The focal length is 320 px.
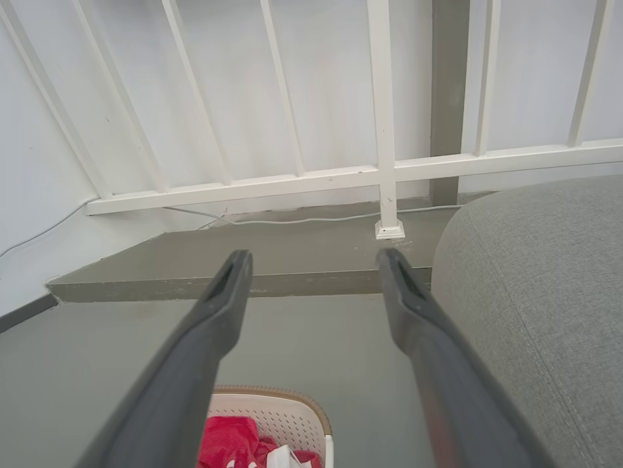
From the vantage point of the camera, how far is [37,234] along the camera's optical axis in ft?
2.78

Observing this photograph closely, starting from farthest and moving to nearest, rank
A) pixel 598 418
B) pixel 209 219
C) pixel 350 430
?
pixel 209 219
pixel 350 430
pixel 598 418

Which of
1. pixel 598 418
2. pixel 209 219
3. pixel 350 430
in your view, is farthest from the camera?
pixel 209 219

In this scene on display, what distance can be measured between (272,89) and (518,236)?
775mm

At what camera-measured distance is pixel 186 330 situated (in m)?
0.07

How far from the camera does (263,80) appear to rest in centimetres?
88.9

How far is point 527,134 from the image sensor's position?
830 millimetres

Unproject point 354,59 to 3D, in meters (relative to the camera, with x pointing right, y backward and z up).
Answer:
(0.113, -0.839, 0.464)

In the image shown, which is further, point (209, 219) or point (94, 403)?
point (209, 219)

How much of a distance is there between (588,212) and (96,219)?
1.11 metres

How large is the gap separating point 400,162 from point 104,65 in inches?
27.21

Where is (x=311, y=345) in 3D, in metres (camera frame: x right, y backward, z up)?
(-0.001, -0.662, -0.233)

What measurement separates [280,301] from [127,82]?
28.91 inches

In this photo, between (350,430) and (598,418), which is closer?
(598,418)

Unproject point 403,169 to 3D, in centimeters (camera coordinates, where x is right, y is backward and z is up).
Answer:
(20.9, -72.4, 14.5)

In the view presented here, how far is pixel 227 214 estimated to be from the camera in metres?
1.07

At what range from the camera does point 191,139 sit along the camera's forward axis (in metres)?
1.00

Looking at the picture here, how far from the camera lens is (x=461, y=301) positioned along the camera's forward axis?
1.189ft

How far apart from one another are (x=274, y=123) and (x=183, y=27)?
0.37 m

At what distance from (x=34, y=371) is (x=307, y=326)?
0.68 m

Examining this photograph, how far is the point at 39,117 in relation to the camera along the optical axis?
0.76 m

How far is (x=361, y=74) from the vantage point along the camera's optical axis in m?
0.86

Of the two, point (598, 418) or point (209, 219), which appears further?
point (209, 219)
